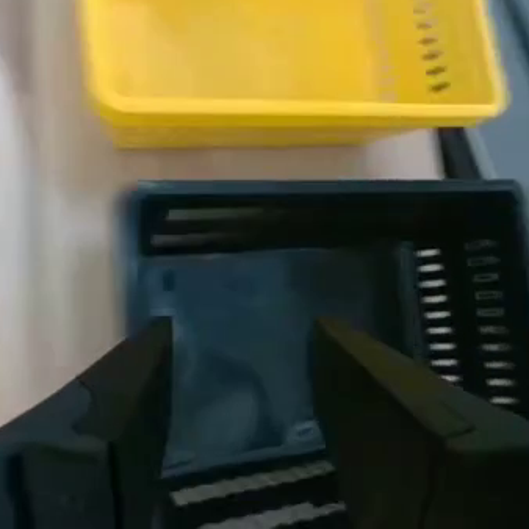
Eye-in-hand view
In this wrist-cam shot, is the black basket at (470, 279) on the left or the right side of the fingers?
Right.
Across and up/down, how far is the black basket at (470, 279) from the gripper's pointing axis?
Right by 11.6 cm, down by 3.8 cm.
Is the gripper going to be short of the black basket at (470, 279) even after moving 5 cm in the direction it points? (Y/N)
Y.
